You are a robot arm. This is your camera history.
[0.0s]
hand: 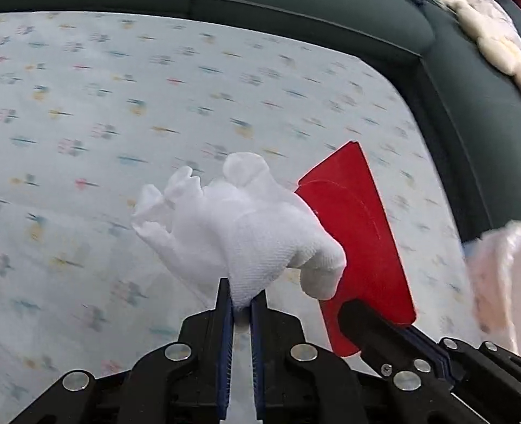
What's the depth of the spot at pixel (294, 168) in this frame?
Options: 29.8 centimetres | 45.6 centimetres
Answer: 29.8 centimetres
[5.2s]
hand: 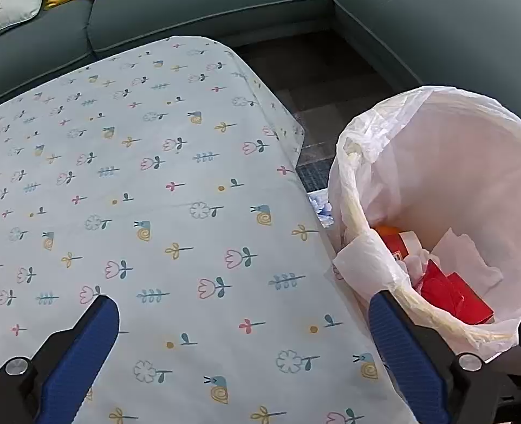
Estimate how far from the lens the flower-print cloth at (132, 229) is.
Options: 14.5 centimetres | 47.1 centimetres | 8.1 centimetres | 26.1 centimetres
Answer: 26.1 centimetres
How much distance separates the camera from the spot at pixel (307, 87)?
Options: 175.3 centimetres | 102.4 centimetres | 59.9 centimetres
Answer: 102.4 centimetres
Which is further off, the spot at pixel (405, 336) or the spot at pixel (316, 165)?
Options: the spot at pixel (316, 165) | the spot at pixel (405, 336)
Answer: the spot at pixel (316, 165)
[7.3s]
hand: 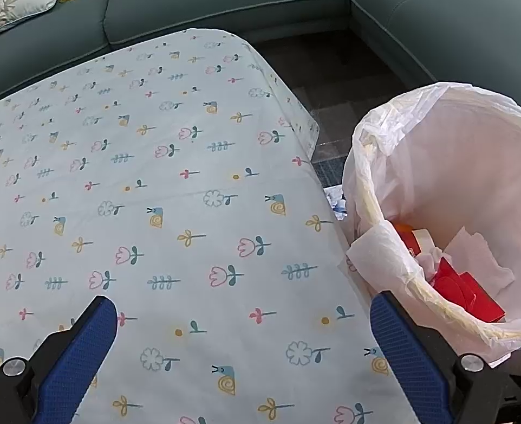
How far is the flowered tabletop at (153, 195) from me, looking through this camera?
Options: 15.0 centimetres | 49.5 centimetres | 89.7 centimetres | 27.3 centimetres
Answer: 27.3 centimetres
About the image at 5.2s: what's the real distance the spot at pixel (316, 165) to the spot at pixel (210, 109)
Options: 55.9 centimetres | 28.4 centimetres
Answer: 55.9 centimetres
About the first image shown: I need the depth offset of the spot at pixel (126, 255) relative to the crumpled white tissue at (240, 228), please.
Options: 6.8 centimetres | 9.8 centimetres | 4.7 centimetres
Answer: 9.8 centimetres
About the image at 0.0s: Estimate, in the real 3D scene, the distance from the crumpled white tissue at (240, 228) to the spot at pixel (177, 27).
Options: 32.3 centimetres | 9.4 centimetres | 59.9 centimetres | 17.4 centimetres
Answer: 32.3 centimetres
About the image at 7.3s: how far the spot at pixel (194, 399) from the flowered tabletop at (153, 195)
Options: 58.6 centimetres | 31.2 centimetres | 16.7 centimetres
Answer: 16.7 centimetres
